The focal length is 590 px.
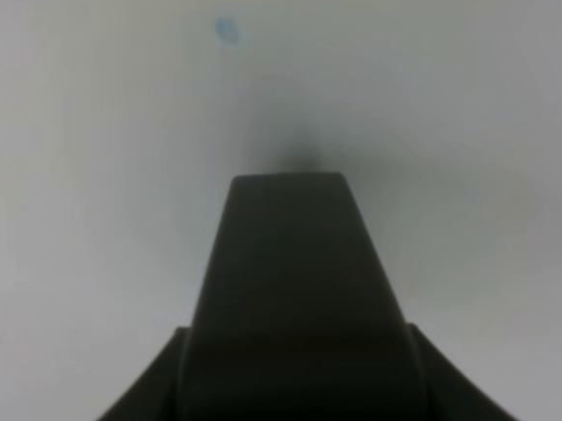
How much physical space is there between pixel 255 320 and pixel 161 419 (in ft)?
0.070

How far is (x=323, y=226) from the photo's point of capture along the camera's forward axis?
0.137 meters

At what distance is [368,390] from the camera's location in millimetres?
87

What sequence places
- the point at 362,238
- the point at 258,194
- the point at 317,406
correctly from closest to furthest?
the point at 317,406
the point at 362,238
the point at 258,194

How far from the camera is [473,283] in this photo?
0.747 feet

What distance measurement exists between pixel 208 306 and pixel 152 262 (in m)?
0.112

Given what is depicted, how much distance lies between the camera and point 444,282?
226mm

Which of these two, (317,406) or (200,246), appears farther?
(200,246)

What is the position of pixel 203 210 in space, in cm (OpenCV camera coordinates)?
(-2.7, 0.0, 20.4)

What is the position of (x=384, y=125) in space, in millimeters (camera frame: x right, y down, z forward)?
(35, -29, 203)

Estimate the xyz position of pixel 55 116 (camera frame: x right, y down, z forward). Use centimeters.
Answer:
(-7.1, -3.0, 18.8)

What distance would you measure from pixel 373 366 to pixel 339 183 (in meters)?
0.087

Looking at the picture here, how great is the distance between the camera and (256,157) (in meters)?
0.201

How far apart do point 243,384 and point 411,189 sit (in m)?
0.139

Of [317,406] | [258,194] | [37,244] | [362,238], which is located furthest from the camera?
[37,244]

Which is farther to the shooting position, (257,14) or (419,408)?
(257,14)

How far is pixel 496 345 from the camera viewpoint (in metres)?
0.239

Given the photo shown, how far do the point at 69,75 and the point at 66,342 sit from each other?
95 millimetres

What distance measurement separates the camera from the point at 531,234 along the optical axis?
0.224 meters

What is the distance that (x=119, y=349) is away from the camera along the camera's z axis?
0.219 m

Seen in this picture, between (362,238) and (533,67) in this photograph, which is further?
(533,67)

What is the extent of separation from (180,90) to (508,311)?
15.1cm

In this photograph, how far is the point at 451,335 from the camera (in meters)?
0.235
